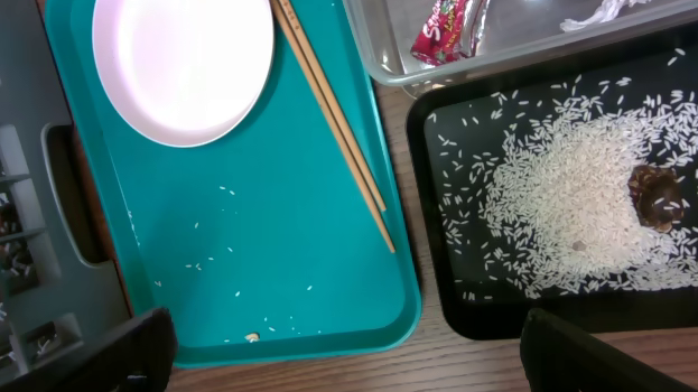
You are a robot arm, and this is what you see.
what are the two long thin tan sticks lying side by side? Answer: a pair of chopsticks
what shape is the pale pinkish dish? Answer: it's round.
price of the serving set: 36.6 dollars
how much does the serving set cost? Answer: the serving set costs 36.6 dollars.
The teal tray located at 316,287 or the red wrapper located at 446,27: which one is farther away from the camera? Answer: the teal tray
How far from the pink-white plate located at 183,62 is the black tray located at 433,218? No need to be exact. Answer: 27 cm
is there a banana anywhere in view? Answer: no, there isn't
